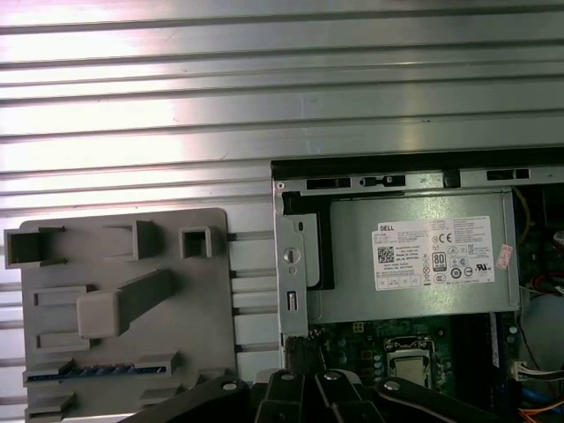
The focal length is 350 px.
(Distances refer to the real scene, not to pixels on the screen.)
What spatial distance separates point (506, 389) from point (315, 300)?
25.4cm

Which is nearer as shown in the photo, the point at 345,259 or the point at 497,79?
the point at 345,259

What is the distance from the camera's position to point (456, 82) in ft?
1.26

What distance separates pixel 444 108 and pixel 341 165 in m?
0.24

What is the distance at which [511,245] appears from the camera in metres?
0.22

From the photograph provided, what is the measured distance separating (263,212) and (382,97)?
18.3cm

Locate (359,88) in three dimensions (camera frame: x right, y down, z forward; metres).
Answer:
(0.087, -0.141, 0.383)

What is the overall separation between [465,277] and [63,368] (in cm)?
37.7

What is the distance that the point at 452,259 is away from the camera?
220mm

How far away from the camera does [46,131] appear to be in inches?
14.86

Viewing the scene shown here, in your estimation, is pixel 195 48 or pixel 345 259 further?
pixel 195 48

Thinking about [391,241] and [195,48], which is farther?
[195,48]

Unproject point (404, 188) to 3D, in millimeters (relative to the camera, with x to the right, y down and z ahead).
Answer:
(76, -17, 212)

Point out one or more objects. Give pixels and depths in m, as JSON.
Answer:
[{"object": "holder tray", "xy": [124, 256], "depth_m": 0.343}]

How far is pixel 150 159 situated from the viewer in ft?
1.24

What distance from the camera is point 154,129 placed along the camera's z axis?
1.243 ft

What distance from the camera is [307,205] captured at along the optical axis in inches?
8.26

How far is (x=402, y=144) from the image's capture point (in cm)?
38.2
